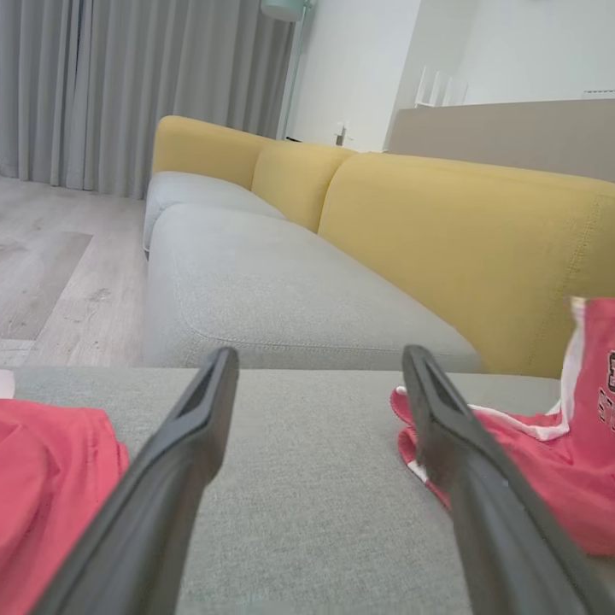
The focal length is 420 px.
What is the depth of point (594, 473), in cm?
27.3
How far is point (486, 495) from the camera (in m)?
0.067
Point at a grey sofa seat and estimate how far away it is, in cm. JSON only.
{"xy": [254, 287], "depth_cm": 70.8}
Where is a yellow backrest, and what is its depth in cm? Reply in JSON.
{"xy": [497, 240], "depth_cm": 82.1}
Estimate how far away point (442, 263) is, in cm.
96.1
